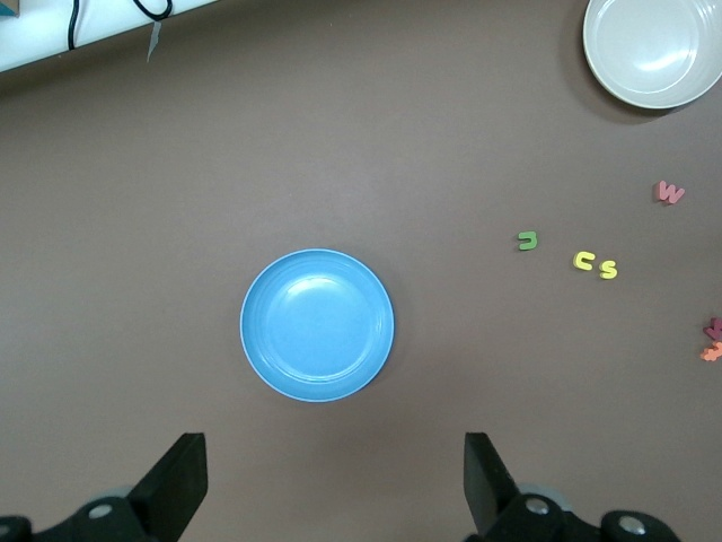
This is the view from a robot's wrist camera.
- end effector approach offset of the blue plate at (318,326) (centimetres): 41
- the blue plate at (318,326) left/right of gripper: left
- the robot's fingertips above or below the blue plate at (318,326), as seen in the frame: below
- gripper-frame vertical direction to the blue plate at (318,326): down
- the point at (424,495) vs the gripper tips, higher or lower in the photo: lower
